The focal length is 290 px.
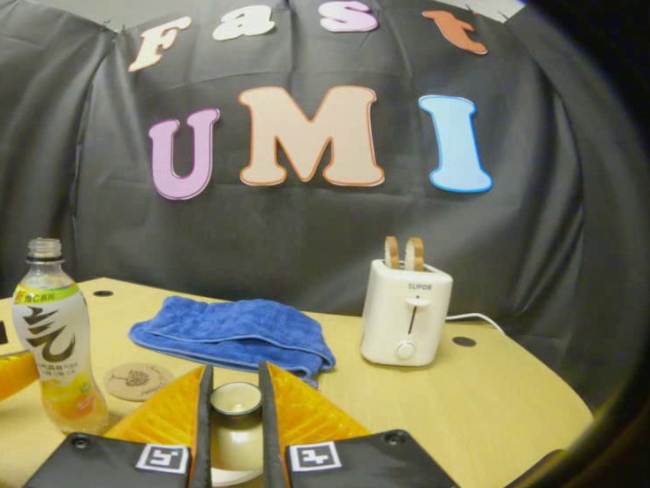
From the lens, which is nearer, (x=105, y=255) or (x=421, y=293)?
(x=421, y=293)

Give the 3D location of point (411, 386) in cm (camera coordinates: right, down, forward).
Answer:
(15.4, 24.3, 38.0)

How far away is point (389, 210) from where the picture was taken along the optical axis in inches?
29.34

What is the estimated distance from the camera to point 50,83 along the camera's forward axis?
0.571 metres

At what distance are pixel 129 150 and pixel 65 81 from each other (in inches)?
23.36

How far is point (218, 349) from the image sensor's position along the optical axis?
0.393 metres

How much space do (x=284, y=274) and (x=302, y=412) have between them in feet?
2.320

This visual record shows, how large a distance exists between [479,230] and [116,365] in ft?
2.780

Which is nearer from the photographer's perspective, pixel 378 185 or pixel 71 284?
pixel 71 284

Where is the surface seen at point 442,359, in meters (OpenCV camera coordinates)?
(0.247, 0.243, 0.483)

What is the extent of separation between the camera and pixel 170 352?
1.226 ft

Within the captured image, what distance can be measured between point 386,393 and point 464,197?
575 mm

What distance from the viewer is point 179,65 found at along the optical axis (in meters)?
0.791

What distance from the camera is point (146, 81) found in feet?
2.693

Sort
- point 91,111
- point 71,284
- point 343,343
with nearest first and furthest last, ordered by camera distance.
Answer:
point 71,284 → point 343,343 → point 91,111

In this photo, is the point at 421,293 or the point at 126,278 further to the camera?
the point at 126,278

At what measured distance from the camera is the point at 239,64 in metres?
0.764

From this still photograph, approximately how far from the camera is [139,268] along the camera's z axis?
2.732ft

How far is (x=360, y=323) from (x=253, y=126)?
69.0 centimetres

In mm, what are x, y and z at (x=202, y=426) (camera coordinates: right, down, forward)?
(-37, 74, 73)

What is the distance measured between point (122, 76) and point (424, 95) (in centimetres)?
122.4

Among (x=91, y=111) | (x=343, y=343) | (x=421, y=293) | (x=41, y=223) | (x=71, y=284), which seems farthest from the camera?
(x=91, y=111)

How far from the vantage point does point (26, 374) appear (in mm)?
93
